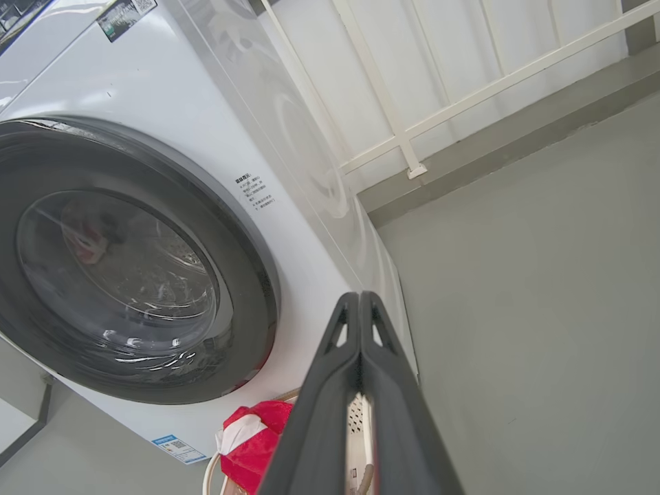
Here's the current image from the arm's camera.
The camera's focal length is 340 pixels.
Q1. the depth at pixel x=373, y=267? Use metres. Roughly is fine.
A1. 0.72 m.

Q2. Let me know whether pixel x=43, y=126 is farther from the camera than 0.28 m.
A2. yes

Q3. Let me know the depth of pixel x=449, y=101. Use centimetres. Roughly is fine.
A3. Pixel x=449, y=101 sits about 131 cm away.

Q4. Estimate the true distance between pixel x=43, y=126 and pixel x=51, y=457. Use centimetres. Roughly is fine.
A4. Somewhere around 150 cm.

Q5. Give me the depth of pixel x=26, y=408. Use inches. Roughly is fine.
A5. It's about 61 in away.

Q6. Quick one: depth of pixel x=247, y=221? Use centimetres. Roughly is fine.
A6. The camera is 45 cm from pixel x=247, y=221.

